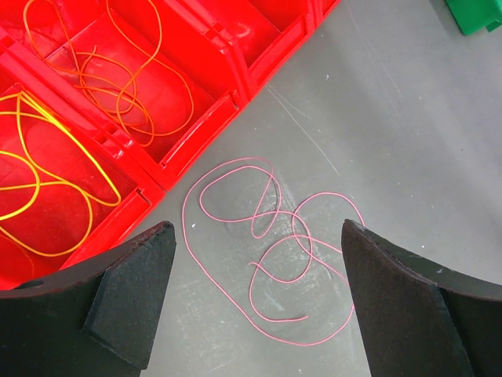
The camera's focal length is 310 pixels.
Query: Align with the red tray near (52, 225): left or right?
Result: Hmm, left.
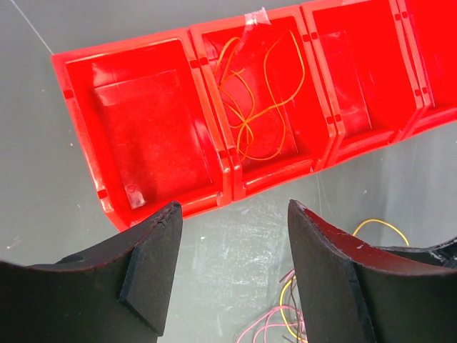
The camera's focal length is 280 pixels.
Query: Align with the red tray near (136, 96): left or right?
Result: Hmm, left.
